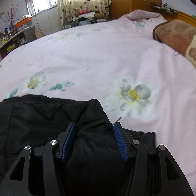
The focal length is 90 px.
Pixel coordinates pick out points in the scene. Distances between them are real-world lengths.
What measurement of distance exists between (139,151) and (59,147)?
68mm

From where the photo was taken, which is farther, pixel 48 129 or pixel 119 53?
pixel 119 53

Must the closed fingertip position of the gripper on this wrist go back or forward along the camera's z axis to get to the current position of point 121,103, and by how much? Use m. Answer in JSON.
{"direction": "forward", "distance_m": 0.026}

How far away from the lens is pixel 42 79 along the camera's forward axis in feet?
0.699

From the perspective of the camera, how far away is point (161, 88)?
16.5 centimetres

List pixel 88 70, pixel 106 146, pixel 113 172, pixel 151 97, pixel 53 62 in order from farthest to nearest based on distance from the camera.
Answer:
pixel 53 62 → pixel 88 70 → pixel 151 97 → pixel 106 146 → pixel 113 172

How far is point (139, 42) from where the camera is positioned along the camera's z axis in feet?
1.089

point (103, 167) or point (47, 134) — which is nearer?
point (103, 167)

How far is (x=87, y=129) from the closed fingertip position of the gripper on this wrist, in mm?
16

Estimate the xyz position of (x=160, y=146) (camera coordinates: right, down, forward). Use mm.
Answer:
(59, 44, 63)

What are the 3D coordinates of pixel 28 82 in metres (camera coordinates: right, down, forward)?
(-0.206, -0.049, 0.216)

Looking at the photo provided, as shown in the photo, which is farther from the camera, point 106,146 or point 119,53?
point 119,53

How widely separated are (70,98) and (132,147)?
0.143m

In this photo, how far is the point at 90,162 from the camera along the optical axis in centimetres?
7.7

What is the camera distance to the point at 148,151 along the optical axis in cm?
6.5

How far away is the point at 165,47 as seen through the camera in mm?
302

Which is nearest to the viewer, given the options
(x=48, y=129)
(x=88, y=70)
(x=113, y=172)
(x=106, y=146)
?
(x=113, y=172)

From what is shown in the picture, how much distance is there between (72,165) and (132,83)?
0.173 metres

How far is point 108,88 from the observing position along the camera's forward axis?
6.93 inches

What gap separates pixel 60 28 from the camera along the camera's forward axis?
1.154m

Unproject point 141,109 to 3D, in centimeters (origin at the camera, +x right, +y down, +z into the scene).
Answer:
(7.3, 1.9, 14.3)

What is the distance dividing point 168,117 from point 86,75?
18.6 cm

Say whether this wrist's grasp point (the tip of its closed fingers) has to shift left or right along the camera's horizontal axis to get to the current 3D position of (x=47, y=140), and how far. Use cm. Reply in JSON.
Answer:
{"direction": "left", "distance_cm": 6.8}

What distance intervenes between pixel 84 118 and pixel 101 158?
61 mm

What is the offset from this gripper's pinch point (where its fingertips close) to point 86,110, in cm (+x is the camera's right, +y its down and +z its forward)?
(-1.4, -2.1, 0.8)

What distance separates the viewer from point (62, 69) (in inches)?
9.02

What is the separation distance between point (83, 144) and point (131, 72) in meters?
0.182
